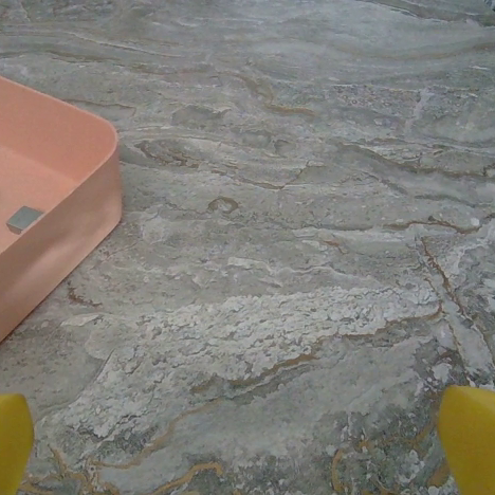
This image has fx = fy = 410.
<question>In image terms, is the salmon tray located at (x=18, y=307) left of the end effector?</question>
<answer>Yes.</answer>
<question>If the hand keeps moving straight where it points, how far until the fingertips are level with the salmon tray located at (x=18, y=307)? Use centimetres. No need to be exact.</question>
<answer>6 centimetres.</answer>
